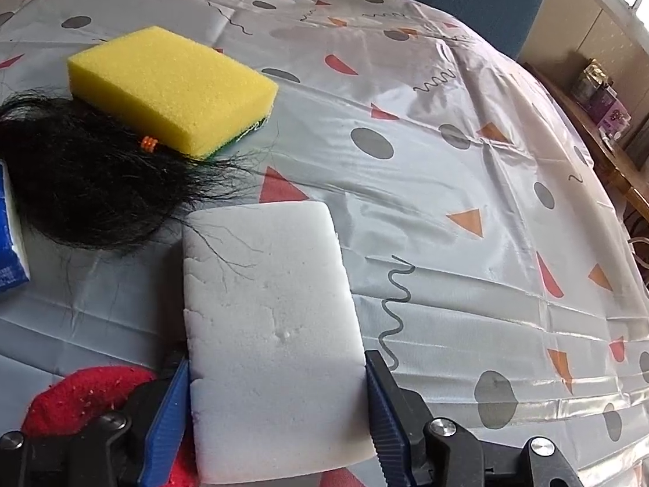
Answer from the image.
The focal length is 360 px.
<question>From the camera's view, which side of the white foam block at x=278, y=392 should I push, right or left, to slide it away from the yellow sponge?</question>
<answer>Left.</answer>
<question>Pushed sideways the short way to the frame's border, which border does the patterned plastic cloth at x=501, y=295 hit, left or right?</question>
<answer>Right.</answer>
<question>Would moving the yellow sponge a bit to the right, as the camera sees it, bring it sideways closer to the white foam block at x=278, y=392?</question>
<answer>Yes.</answer>
